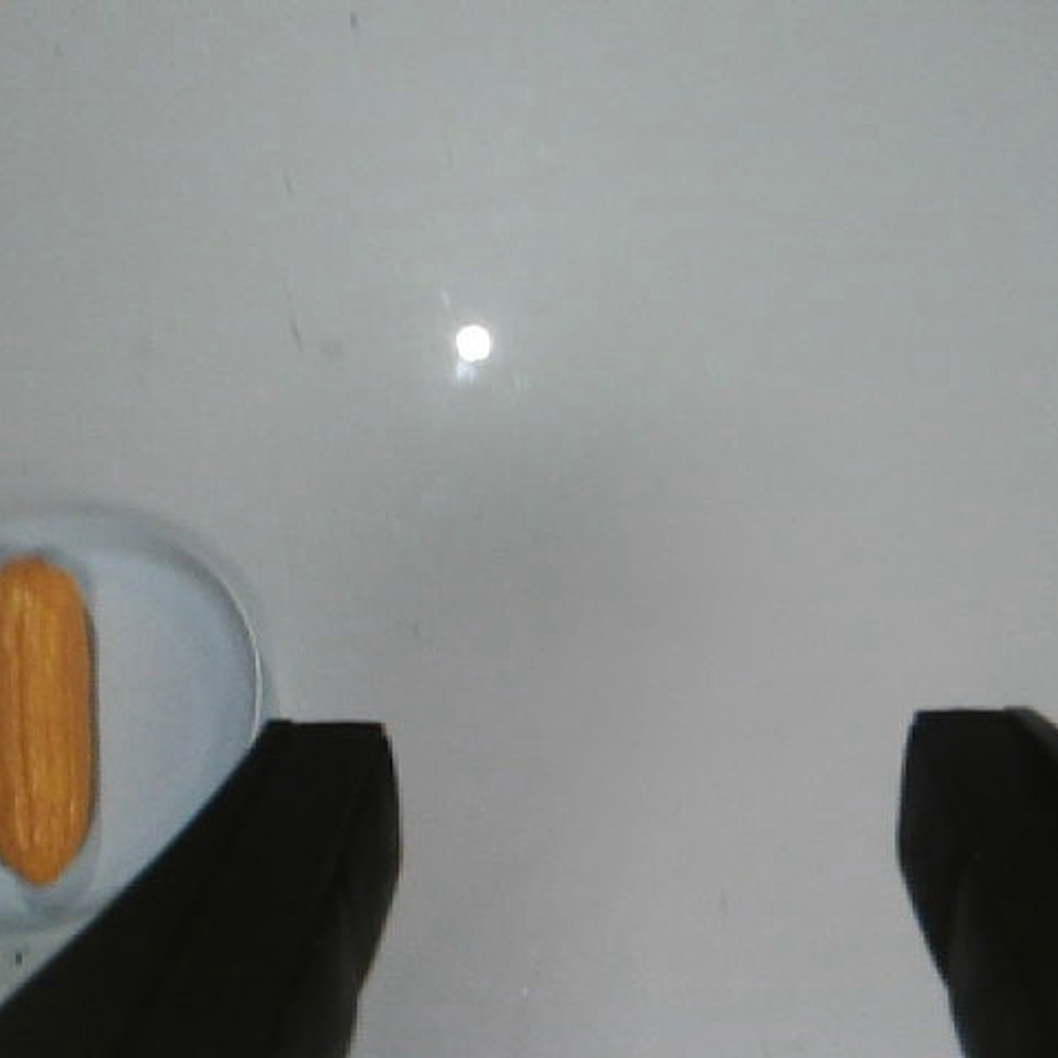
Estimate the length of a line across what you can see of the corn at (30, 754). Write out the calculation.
True size ≈ 13.3 cm
Endpoints: (20, 559), (37, 884)
Size in the image = √((37 − 20)² + (884 − 559)²) = 325 px
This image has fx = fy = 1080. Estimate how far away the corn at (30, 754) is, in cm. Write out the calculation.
Distance = focal length × true size ÷ size in the image = 1080 × 13.3 ÷ 325 = 44.2 cm
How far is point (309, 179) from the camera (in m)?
0.579
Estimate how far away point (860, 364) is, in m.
0.554
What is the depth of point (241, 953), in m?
0.078
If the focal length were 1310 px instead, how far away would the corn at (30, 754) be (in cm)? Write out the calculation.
Distance = focal length × true size ÷ size in the image = 1310 × 13.3 ÷ 325 = 53.6 cm
